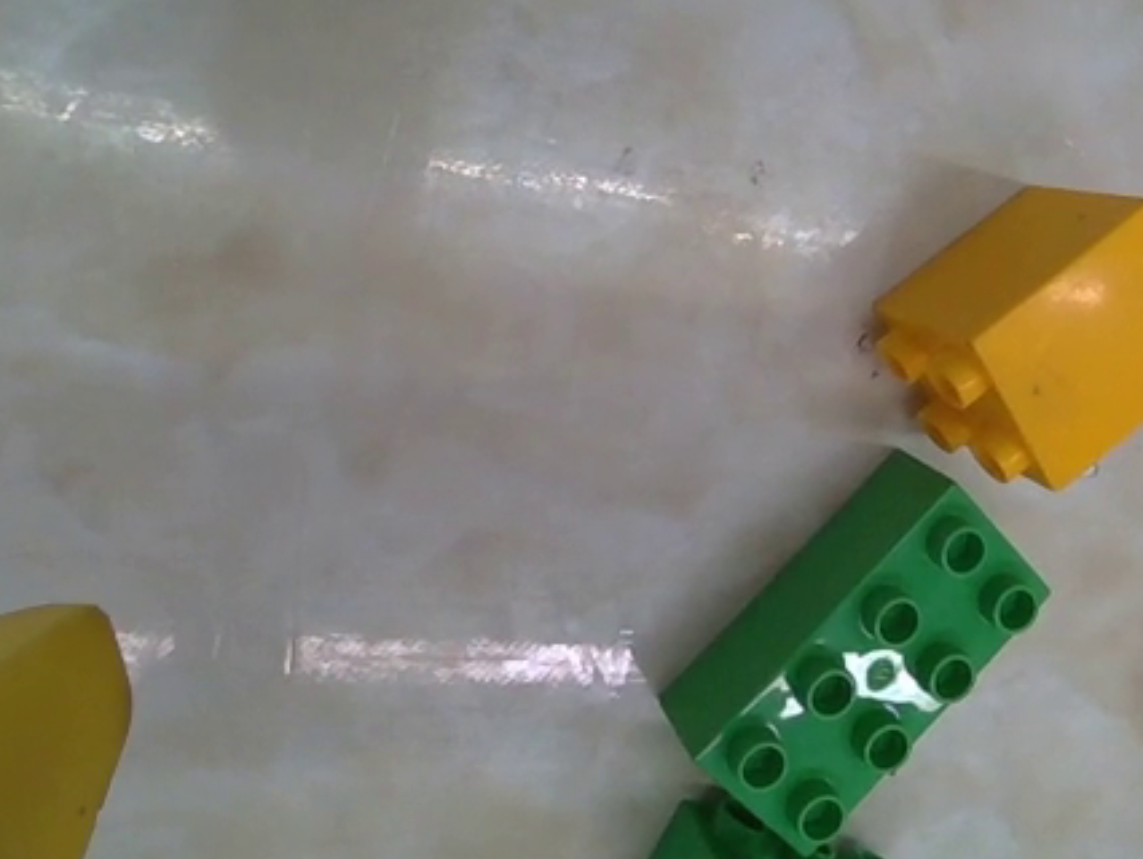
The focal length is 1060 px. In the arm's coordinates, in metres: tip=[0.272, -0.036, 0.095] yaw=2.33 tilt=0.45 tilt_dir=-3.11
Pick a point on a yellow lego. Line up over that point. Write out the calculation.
Yellow lego: at (1047, 334)
Where the gripper would land: (489, 431)
Error right in the image ≈ 0.081 m
Error up in the image ≈ 0.018 m
Image right, in the arm's axes = (cos(yaw), sin(yaw)) = (cos(2.33), sin(2.33)) = (-0.688, 0.725)
Image up, in the arm's axes = (-sin(yaw), cos(yaw)) = (-0.725, -0.688)
Move = error right * image right + error up * image up = 0.081 * (-0.688, 0.725) + 0.018 * (-0.725, -0.688) = (-0.069, 0.046) m
New position = tip + move = (0.272, -0.036) + (-0.069, 0.046) = (0.203, 0.010) m
Distance to move = sqrt((-0.069)^2 + 0.046^2) = 0.083 m
Lined up to begin with (within 0.02 m)? 0.083 >= 0.02, so no
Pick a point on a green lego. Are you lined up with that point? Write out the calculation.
Green lego: at (859, 650)
Where the gripper would land: (489, 431)
Error right in the image ≈ 0.058 m
Error up in the image ≈ -0.036 m
Image right, in the arm's axes = (cos(yaw), sin(yaw)) = (cos(2.33), sin(2.33)) = (-0.688, 0.725)
Image up, in the arm's axes = (-sin(yaw), cos(yaw)) = (-0.725, -0.688)
Move = error right * image right + error up * image up = 0.058 * (-0.688, 0.725) + (-0.036) * (-0.725, -0.688) = (-0.014, 0.067) m
New position = tip + move = (0.272, -0.036) + (-0.014, 0.067) = (0.258, 0.031) m
Distance to move = sqrt((-0.014)^2 + 0.067^2) = 0.068 m
Lined up (within 0.02 m)? 0.068 >= 0.02, so no
